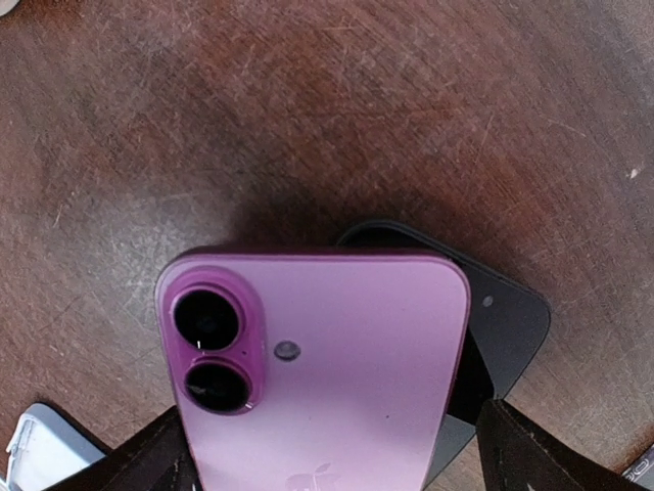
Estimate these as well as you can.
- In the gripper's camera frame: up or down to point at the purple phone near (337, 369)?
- up
